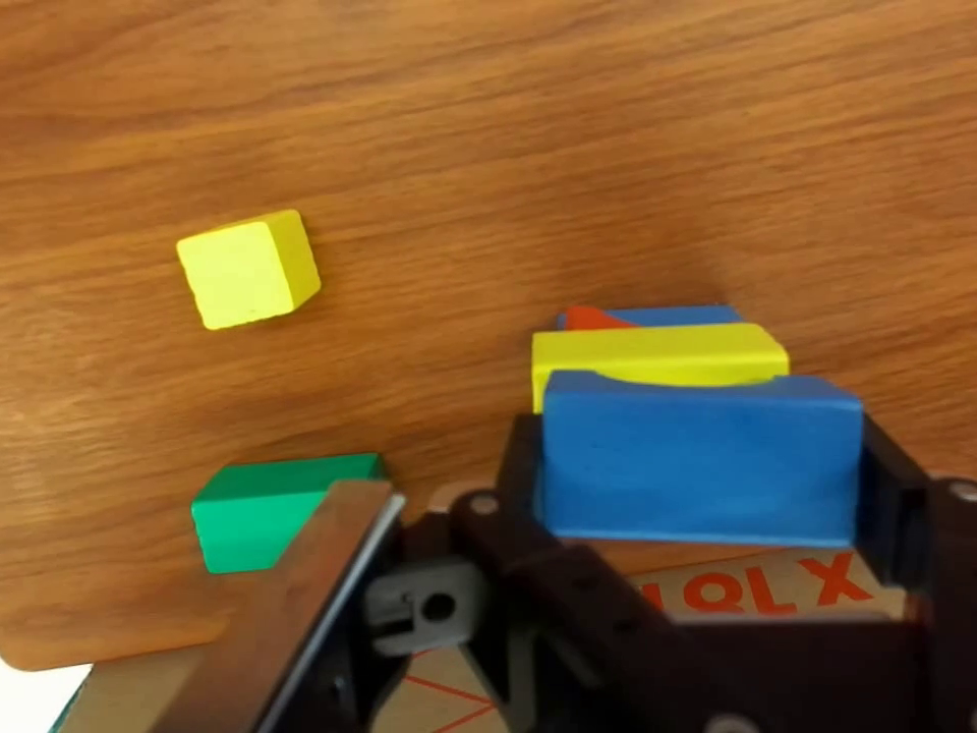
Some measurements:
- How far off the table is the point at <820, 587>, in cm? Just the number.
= 1.7
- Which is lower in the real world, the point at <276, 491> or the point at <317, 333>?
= point at <317, 333>
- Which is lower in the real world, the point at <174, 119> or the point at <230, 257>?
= point at <174, 119>
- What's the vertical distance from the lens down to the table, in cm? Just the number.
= 25.8
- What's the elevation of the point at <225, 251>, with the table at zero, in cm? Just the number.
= 3.4
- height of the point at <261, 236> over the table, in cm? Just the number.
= 3.4
